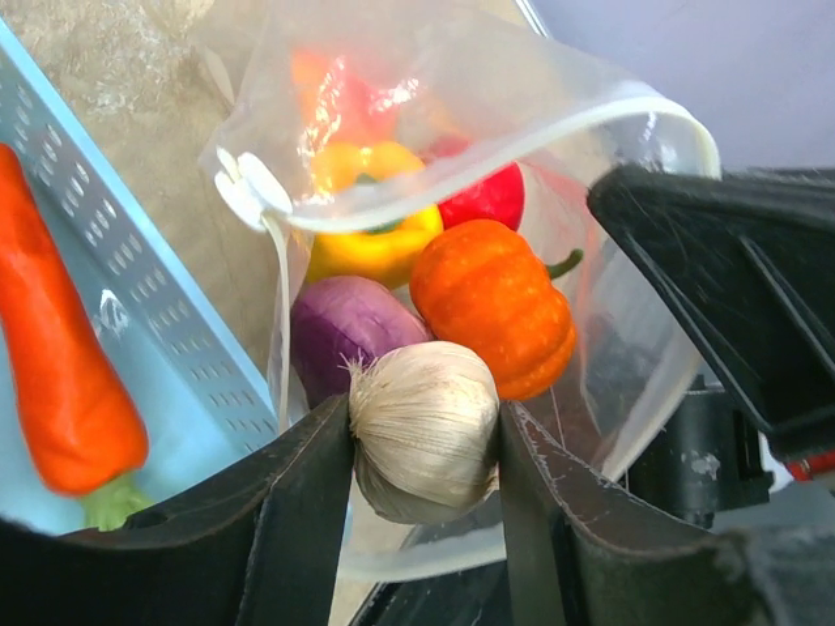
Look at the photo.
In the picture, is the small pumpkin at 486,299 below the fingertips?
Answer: no
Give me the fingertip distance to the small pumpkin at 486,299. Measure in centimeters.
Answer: 9.0
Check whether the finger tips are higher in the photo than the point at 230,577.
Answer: yes
